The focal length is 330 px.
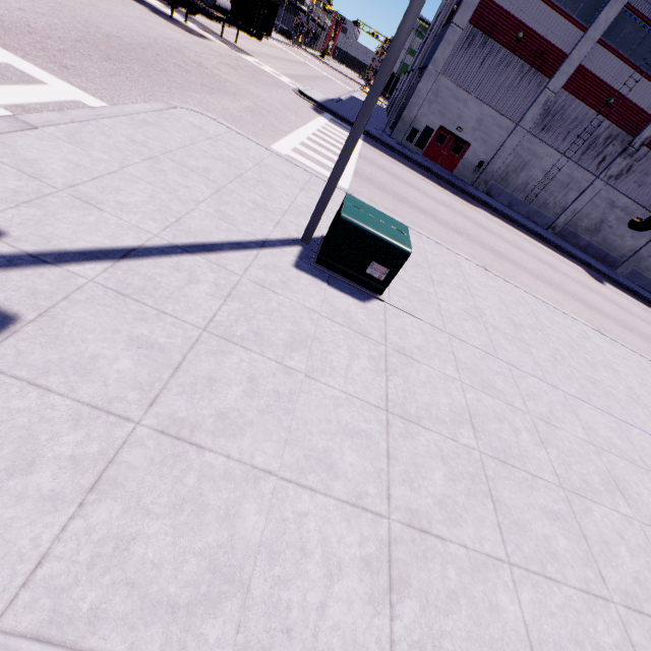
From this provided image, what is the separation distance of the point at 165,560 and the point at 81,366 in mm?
1694

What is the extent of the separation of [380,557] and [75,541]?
2.24 metres

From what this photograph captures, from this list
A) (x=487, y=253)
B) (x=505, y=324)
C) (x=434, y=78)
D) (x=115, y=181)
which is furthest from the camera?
(x=434, y=78)

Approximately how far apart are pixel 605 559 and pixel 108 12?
22699 millimetres

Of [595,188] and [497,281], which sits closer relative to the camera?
[497,281]

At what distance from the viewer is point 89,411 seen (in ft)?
8.37

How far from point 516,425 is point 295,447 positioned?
3.82 meters

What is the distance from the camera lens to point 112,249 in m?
3.88

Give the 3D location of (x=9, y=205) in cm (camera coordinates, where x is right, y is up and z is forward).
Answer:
(-354, 134, 365)

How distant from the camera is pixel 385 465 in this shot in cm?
346

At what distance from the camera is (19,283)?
10.0ft

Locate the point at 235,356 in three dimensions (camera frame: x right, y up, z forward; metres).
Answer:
(-0.99, -0.34, 3.57)

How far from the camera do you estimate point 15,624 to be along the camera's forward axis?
1.70m

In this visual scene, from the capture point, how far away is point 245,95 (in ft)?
47.2

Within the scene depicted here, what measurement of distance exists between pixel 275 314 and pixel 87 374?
7.10 ft

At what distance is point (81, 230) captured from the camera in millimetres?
3881

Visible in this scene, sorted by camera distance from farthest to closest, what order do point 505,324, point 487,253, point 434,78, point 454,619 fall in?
point 434,78 → point 487,253 → point 505,324 → point 454,619

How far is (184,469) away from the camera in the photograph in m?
2.56

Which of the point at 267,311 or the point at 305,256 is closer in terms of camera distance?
the point at 267,311

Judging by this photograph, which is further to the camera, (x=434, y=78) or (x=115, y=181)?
(x=434, y=78)

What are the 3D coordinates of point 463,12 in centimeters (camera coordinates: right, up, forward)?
(903, 2049, 2133)

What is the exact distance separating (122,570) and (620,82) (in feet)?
115

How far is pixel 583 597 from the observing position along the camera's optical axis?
11.1 feet
